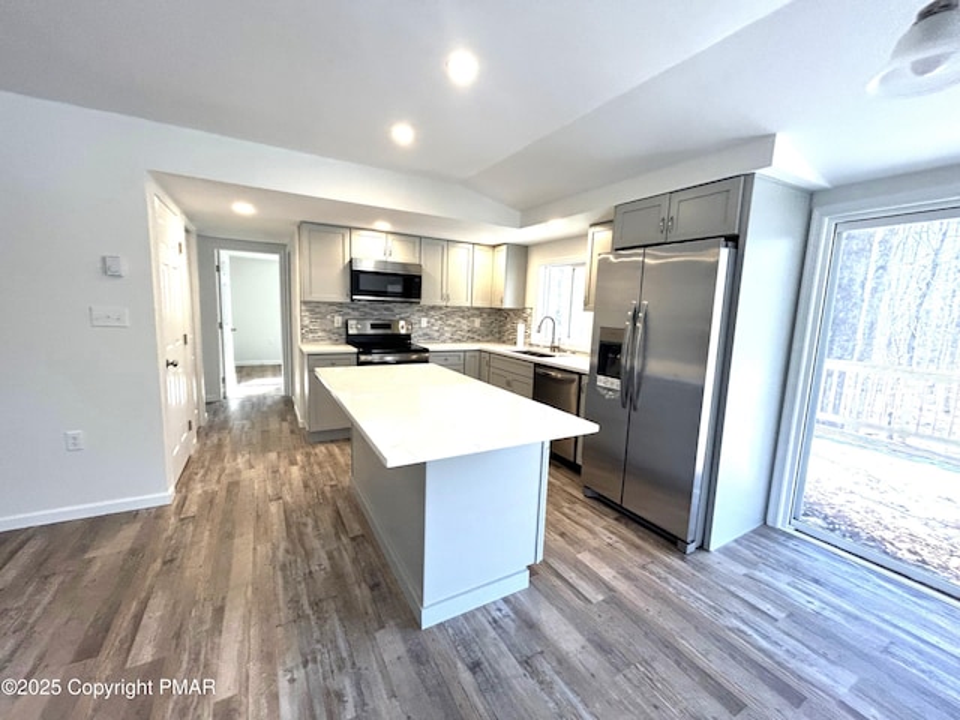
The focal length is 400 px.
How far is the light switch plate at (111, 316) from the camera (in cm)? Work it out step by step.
Endpoints: (89, 316), (129, 317)
Actual size ~ 24.3 cm
Size in the image = sqrt((129 - 89)**2 + (317 - 316)**2) = 40 px
Depth = focal length * actual size / size in the image = 400 * 24.3 / 40 = 243.0 cm
